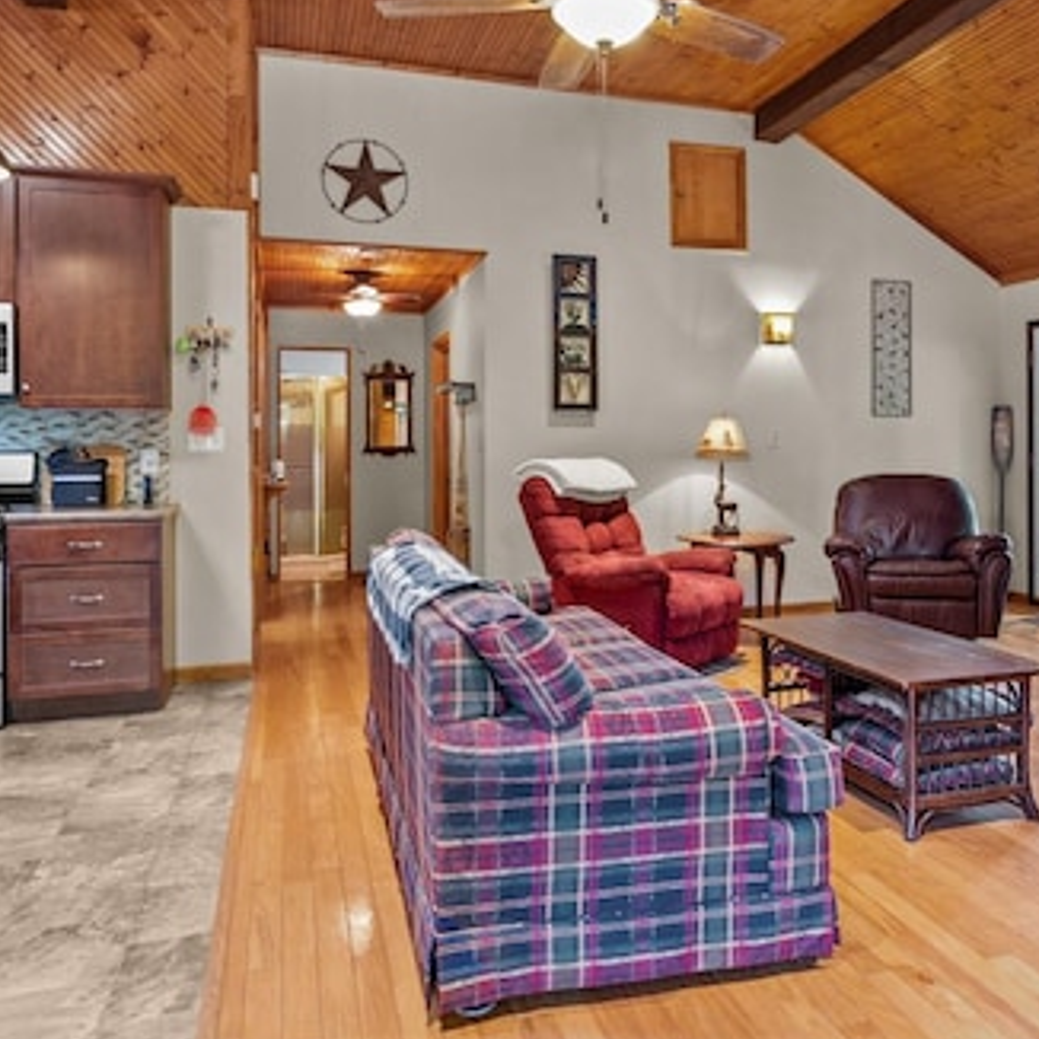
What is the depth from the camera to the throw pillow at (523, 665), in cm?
207.2
